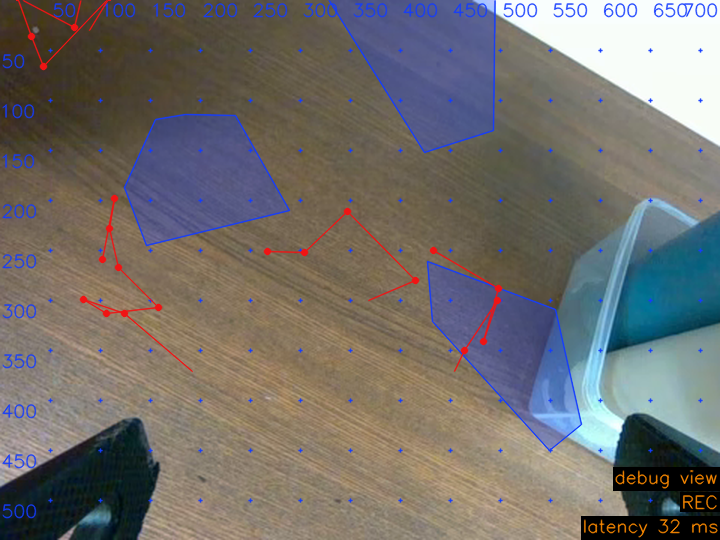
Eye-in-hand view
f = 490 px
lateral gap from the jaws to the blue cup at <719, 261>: 8.1in right
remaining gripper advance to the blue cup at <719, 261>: 7.9in
